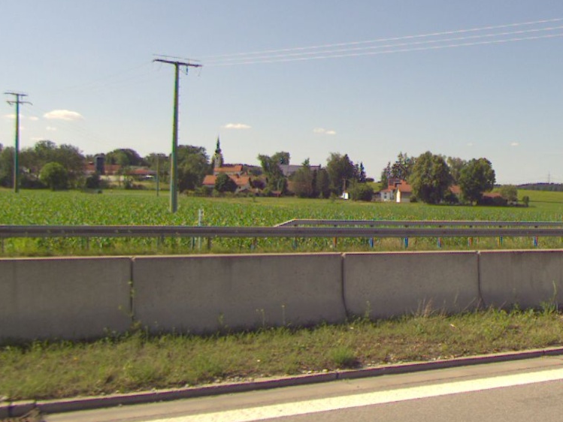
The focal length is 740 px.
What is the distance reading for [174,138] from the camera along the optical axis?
61.2 meters

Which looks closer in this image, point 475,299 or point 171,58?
point 475,299

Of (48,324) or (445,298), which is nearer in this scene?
(48,324)

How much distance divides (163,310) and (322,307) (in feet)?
5.66

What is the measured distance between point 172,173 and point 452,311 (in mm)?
53873

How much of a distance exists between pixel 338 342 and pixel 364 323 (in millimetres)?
1041

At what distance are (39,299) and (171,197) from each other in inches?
2136

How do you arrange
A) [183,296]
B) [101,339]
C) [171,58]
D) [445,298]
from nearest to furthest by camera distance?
[101,339] < [183,296] < [445,298] < [171,58]

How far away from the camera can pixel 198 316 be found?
7712 mm

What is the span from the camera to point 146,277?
25.1 feet

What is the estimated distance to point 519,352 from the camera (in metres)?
7.56

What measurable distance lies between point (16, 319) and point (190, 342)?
5.07ft

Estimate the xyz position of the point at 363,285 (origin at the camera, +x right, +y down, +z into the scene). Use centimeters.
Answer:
(97, 84, 859)

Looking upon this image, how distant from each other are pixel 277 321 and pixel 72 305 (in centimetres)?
202

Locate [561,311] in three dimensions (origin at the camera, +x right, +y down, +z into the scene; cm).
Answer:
(353, 122, 895)

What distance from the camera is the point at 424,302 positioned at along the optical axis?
28.4ft

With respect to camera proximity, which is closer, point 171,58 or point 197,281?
point 197,281

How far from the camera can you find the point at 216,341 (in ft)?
23.9

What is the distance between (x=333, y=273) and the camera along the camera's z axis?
8.45 metres

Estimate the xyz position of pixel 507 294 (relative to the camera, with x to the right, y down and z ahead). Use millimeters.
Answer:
(2924, 1039, 9268)

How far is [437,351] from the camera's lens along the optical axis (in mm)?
7271

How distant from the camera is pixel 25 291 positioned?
7205 mm

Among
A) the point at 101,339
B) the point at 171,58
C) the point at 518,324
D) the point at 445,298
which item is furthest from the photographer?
the point at 171,58
